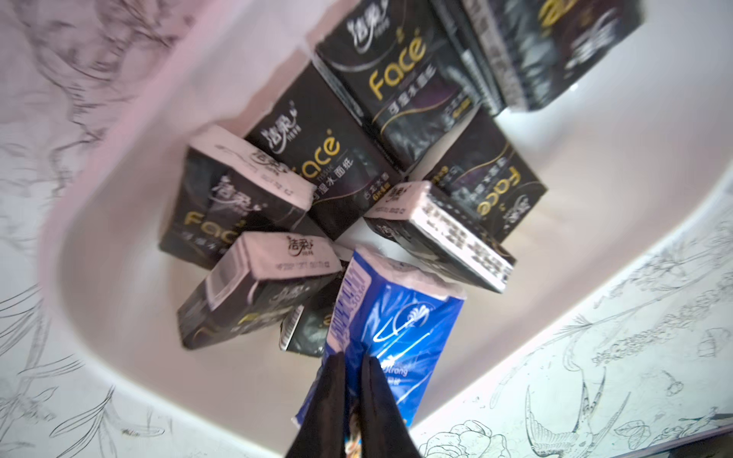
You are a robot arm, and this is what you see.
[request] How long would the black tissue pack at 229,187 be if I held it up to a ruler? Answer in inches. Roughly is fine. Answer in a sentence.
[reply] Based on the photo, the length of the black tissue pack at 229,187 is estimated at 2 in.
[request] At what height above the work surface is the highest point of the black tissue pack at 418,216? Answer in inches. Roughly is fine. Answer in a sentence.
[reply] Measured up from the work surface, the highest point of the black tissue pack at 418,216 is at 2 in.
